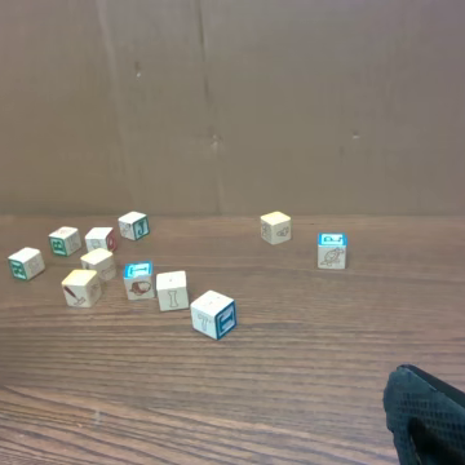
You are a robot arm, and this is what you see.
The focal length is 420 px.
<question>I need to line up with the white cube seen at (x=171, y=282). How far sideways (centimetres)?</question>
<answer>1.8 cm to the left to line up with the white cube seen at (x=171, y=282).</answer>
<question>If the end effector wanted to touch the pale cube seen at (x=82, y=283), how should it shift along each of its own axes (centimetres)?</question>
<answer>The fingertips will meet the pale cube seen at (x=82, y=283) after a gripper-frame move of 11.6 cm to the left, 17.0 cm down and 31.9 cm forward.</answer>
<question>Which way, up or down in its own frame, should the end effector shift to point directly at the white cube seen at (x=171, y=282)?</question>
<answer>In the gripper's own frame, pointing straight at the white cube seen at (x=171, y=282) requires the gripper to move down.</answer>
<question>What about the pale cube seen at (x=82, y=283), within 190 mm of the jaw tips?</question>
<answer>No.</answer>
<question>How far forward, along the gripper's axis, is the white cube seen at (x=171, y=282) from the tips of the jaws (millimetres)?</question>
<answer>Close to 304 mm.</answer>
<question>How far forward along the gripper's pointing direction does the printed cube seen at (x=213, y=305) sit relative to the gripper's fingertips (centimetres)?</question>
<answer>25.5 cm or so.</answer>
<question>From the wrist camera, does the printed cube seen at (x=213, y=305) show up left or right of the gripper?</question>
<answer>From what I can see, right.</answer>
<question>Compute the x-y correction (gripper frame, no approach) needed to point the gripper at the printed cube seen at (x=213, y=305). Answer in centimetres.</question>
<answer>In the end effector's frame, pointing the fingers straight at the printed cube seen at (x=213, y=305) calls for a shift of 2.4 cm to the right and 15.4 cm down.</answer>
